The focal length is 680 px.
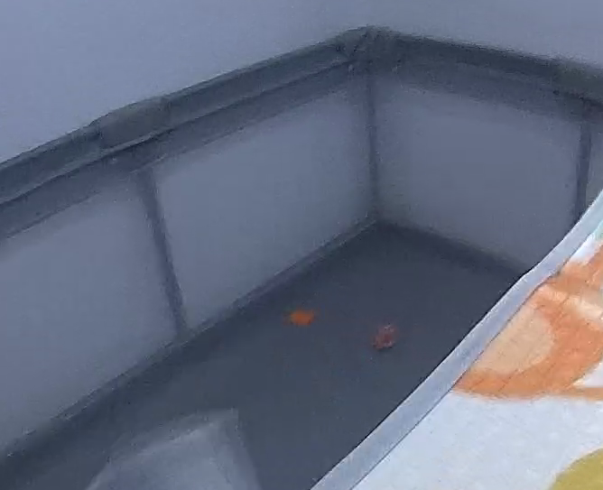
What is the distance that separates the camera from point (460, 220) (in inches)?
67.57

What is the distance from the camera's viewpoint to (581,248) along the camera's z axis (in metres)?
0.505

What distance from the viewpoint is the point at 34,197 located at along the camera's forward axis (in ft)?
3.491

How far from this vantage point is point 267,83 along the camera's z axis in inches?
55.67

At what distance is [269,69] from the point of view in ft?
4.588

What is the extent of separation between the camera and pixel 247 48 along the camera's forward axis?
1.358 meters

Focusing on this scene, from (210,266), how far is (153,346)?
0.214 metres

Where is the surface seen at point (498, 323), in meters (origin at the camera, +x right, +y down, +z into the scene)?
(0.127, 0.046, 0.418)

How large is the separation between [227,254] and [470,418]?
1.155 m

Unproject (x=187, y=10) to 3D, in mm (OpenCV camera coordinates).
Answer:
(-200, -451, 1221)

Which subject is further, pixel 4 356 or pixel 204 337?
pixel 204 337

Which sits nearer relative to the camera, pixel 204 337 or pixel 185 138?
pixel 185 138

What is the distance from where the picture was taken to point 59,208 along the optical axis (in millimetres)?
1106

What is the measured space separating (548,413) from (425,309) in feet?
4.028

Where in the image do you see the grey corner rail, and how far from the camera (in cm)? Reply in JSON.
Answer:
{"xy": [366, 48], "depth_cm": 162.1}

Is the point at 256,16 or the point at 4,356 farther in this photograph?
the point at 256,16

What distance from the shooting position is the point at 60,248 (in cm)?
113.0

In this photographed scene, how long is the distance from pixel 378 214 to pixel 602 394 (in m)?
1.524
